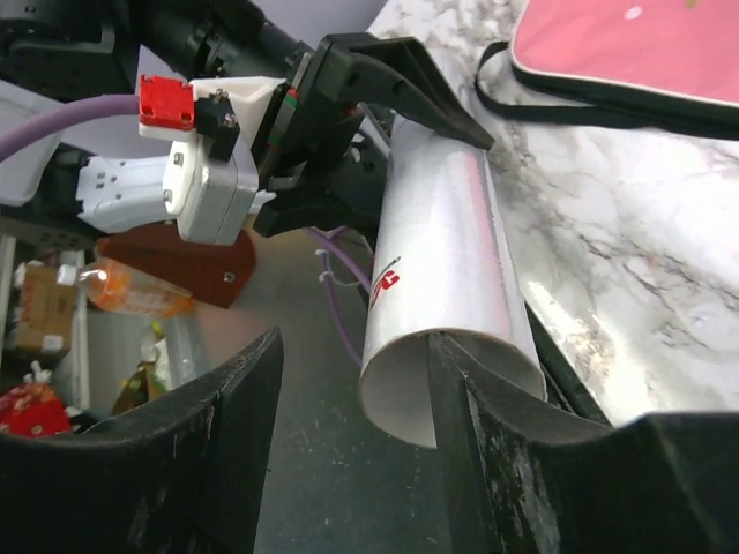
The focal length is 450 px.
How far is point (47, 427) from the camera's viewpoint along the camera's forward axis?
5.069ft

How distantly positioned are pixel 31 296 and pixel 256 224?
2.221m

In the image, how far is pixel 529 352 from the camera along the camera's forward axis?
15.1 cm

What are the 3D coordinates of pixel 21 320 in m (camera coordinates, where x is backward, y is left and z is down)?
(-1.865, 1.463, 0.170)

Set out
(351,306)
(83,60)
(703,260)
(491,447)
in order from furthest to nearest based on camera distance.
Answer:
1. (351,306)
2. (703,260)
3. (83,60)
4. (491,447)

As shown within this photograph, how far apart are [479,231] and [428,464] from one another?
289mm

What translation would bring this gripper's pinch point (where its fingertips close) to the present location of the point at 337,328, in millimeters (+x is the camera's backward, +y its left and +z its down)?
(-383, 35, 38)

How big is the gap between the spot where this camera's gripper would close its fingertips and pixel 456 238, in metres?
0.068

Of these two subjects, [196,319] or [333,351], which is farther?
[196,319]

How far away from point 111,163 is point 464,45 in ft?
1.232

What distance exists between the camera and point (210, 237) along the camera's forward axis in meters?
0.198

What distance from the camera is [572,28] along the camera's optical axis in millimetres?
373

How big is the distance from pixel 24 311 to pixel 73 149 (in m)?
1.914

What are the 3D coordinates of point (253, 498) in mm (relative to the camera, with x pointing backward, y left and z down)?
(-113, 30, 55)

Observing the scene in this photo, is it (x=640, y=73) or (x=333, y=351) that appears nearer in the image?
(x=640, y=73)

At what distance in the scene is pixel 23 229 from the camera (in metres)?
0.410

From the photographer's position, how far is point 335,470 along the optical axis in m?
0.494

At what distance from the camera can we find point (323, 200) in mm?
270

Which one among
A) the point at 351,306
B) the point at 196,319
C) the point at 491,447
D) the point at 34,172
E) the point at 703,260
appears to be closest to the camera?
the point at 491,447

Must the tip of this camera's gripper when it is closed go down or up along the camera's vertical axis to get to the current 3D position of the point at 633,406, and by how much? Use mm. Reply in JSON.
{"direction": "down", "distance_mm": 69}

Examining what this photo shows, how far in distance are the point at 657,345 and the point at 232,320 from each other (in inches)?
22.66

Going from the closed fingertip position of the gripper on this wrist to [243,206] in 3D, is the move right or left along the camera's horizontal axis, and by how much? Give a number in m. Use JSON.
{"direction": "left", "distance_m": 0.048}

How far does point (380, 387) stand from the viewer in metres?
0.173

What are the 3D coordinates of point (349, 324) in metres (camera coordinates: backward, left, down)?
(-0.520, 0.027, 0.052)

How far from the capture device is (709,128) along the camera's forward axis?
305mm

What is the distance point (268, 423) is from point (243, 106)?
141 millimetres

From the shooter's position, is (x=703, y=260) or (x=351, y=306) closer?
(x=703, y=260)
